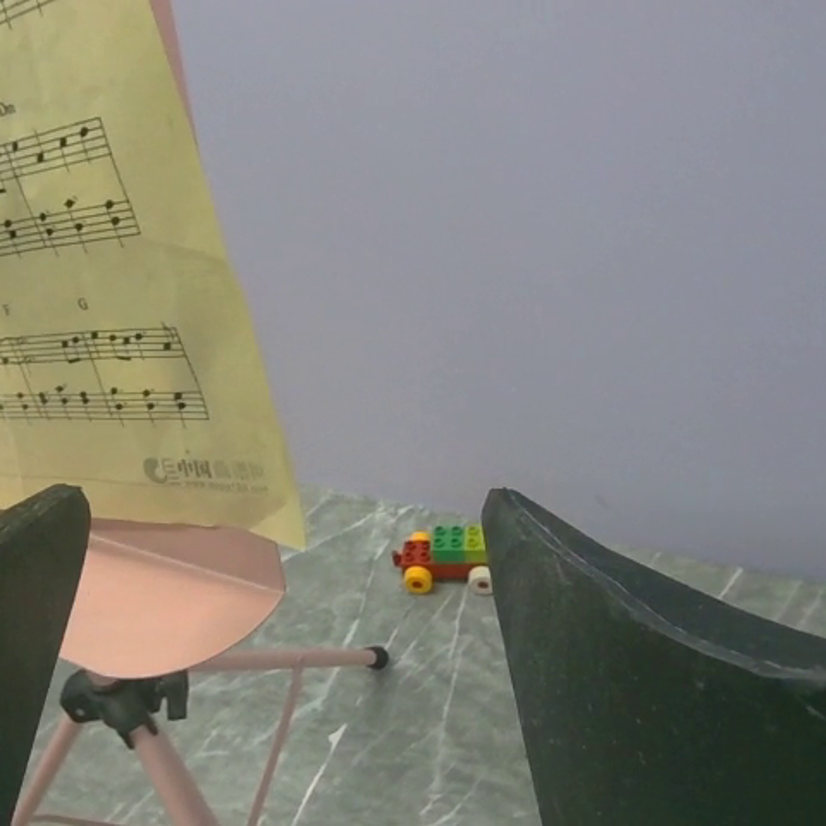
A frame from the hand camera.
<question>Fingertips to the pink music stand at (181, 589): how far? Use inches. Leave out the unit.</question>
<answer>2.1</answer>
